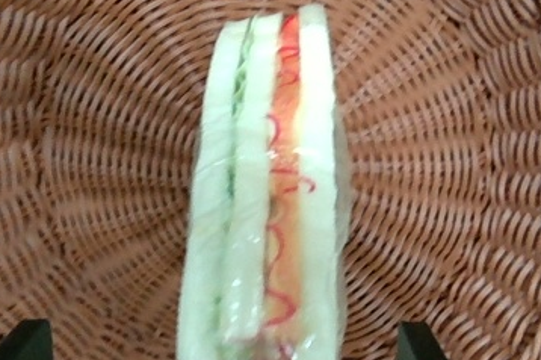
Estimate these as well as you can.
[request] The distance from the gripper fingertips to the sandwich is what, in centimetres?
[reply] roughly 5 centimeters
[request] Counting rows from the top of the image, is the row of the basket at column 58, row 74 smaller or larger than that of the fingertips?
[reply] The row number is smaller for the basket at column 58, row 74.
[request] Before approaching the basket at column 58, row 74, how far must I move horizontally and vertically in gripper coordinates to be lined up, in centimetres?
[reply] Shift 9 centimeters left and 6 centimeters up.
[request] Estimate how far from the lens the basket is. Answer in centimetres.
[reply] Somewhere near 28 centimeters.
